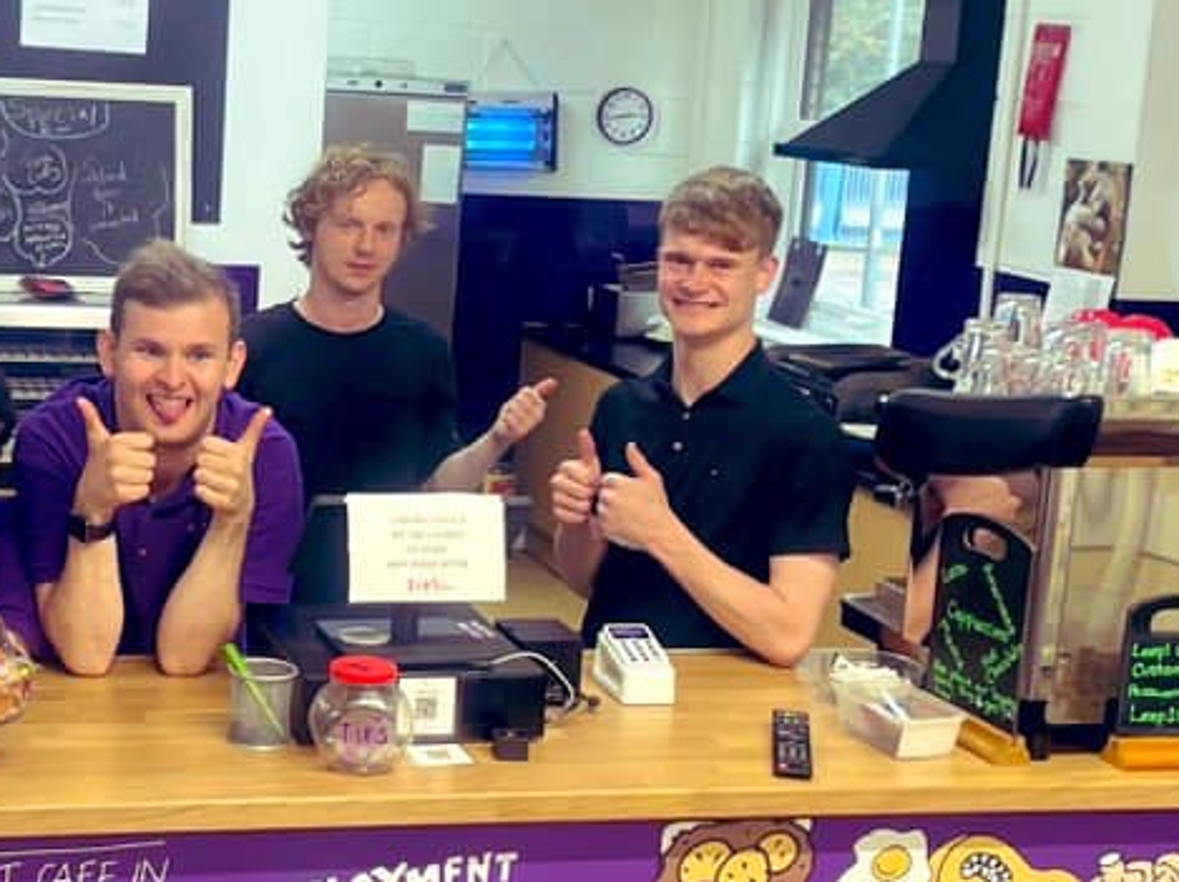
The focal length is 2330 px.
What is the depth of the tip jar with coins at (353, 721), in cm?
259.2
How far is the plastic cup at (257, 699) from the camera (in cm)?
266.6
